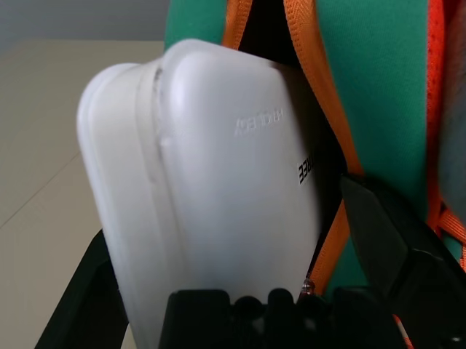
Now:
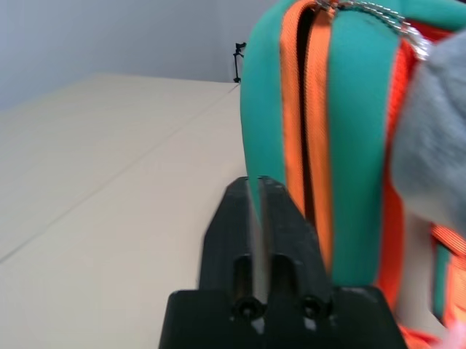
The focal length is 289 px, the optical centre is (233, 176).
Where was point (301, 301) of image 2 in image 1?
on the gripper
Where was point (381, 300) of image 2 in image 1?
on the gripper
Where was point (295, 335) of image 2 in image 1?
on the gripper
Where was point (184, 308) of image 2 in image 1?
on the gripper
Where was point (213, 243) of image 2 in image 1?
on the gripper
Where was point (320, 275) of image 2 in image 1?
on the gripper
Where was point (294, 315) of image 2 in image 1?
on the gripper
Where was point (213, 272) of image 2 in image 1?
on the gripper
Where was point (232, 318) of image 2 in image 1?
on the gripper
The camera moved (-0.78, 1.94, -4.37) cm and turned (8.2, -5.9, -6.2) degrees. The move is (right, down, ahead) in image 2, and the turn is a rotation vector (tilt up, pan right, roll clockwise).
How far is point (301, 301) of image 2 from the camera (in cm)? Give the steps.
Match in image 1: it moves with the camera, so can't triangulate
Depth ≈ 6.6 cm
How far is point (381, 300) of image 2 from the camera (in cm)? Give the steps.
Match in image 1: it moves with the camera, so can't triangulate
Depth ≈ 6.4 cm
